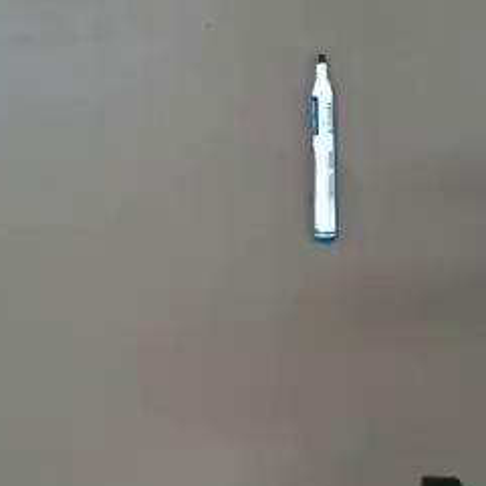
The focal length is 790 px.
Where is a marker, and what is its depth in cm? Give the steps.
Position in the image: (321, 93)
Endpoints: (322, 55), (325, 240)
Size in pixels = √((325 - 322)² + (240 - 55)²) = 185 px
Physical size ≈ 13.5 cm
Distance = focal length · physical size / size in pixels = 790 · 13.5 / 185 = 57.6 cm
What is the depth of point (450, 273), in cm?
58.9
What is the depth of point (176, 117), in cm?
58.3
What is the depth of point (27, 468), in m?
0.632
